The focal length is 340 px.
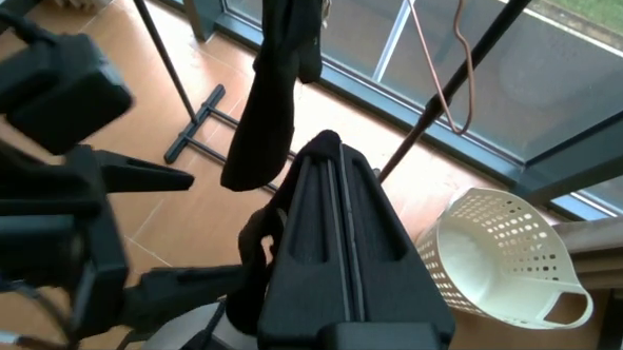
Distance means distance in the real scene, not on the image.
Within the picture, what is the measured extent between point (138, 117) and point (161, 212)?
1.488ft

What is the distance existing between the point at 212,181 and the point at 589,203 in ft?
5.276

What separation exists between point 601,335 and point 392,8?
1481 millimetres

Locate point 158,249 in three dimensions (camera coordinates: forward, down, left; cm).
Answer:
(131.0, 28.8, 59.2)

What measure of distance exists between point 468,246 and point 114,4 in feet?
6.641

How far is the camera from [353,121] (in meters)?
1.537

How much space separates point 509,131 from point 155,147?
1476 mm

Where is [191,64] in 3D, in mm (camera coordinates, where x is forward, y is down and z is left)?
(1592, -520, 568)

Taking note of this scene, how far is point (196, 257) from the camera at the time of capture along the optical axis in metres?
1.310

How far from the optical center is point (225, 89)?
1557mm

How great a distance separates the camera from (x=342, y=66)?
5.200ft

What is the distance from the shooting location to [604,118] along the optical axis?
109.3 centimetres

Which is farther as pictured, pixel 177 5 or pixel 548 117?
pixel 177 5

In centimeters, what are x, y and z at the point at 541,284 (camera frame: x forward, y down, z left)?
(113.8, 36.5, -76.9)

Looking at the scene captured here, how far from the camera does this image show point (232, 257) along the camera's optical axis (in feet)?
4.305

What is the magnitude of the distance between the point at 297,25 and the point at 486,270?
4.325 ft

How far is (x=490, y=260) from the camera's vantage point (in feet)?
4.477

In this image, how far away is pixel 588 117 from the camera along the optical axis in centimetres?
111.8

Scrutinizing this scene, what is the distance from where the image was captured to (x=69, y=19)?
164.1 cm
